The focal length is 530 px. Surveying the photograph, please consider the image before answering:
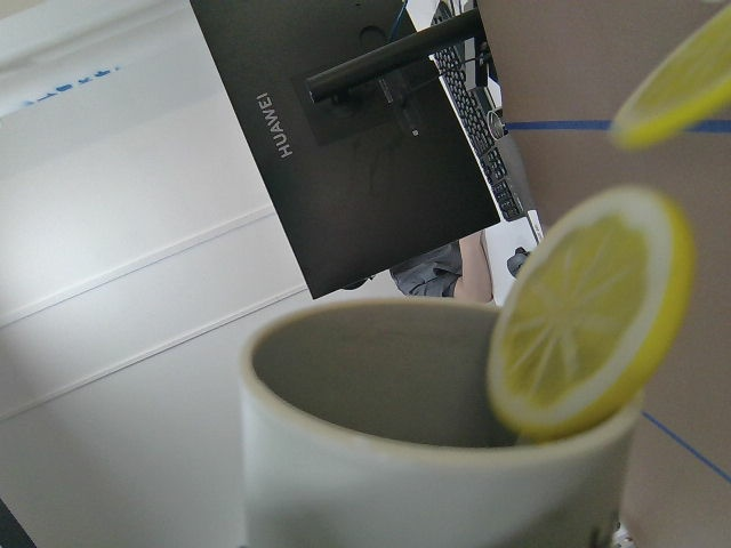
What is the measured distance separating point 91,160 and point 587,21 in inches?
99.86

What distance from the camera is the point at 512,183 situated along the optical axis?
1.024m

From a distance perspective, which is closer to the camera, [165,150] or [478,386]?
[478,386]

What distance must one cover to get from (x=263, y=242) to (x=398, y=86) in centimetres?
192.9

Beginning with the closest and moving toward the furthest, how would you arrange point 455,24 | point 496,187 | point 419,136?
1. point 455,24
2. point 419,136
3. point 496,187

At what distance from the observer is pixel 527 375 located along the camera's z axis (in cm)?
13.7

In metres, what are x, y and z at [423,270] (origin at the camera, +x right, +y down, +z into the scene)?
(0.177, -0.007, 1.659)

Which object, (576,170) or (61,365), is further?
(61,365)

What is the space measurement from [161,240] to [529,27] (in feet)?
7.670

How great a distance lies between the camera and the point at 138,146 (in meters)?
2.520

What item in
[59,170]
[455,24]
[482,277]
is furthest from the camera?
[59,170]

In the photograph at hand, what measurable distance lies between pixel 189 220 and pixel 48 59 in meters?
0.873

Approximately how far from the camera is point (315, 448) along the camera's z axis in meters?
0.094

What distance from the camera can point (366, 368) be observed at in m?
0.153

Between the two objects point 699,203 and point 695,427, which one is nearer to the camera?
point 699,203

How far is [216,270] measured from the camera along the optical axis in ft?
8.674

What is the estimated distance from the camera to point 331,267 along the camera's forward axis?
78.3cm

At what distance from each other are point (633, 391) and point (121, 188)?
2748 millimetres

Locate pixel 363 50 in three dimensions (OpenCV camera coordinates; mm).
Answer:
(-5, -348, 828)

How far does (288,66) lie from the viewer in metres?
0.814

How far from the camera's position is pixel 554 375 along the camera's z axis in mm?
130

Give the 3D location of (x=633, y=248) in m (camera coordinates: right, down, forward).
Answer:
(0.067, -0.006, 0.134)

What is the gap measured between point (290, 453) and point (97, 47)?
8.510ft
